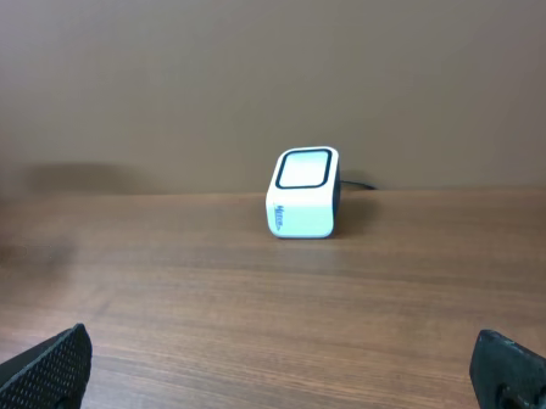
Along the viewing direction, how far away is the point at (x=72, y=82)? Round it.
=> ~73 cm
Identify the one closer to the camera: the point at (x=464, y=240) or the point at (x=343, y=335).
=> the point at (x=343, y=335)
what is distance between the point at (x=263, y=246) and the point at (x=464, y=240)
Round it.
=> ~25 cm
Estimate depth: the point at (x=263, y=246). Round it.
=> ~52 cm
